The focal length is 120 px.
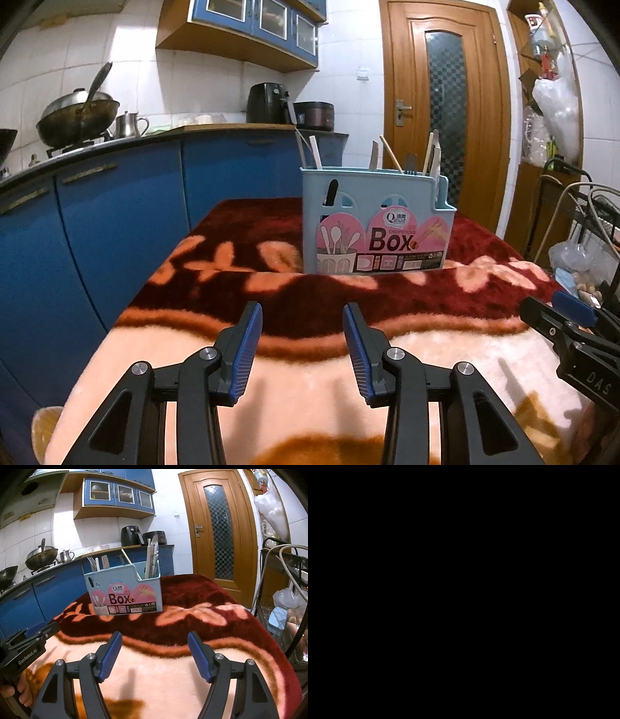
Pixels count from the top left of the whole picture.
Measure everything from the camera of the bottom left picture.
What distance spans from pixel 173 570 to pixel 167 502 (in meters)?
1.040

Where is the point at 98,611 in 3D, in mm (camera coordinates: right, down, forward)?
(-147, 24, 288)

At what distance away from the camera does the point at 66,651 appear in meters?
0.167

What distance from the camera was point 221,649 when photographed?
13.9 cm

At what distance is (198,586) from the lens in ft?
1.214

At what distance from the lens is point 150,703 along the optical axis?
3.55 inches

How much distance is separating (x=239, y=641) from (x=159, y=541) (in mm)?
1491

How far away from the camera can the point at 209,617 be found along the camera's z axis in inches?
8.46

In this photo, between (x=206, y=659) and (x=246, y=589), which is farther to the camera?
(x=246, y=589)

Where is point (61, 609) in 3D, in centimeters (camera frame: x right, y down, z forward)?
(-60.6, 4.9, 59.5)

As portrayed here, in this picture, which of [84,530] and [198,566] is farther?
[198,566]

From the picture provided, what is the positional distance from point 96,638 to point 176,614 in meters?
0.168

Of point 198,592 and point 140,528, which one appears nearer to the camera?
point 198,592

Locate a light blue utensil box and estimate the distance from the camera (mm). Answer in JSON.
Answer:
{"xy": [125, 592], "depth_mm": 256}

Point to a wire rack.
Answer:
[267, 600]

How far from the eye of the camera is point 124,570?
0.239 meters

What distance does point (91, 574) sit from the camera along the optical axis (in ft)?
0.813

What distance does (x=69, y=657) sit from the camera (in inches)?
6.03

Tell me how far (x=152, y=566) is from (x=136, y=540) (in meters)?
1.135
